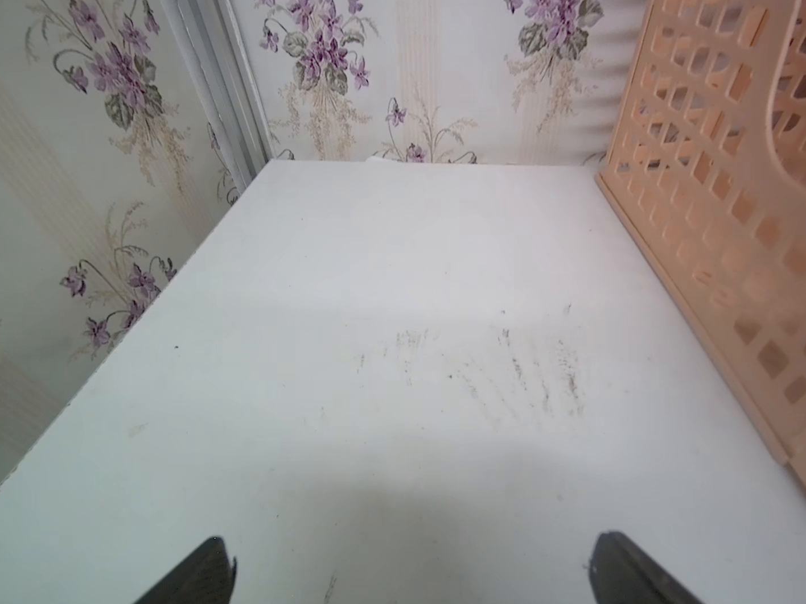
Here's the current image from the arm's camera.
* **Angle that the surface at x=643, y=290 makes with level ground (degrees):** 0
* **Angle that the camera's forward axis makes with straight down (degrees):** 48
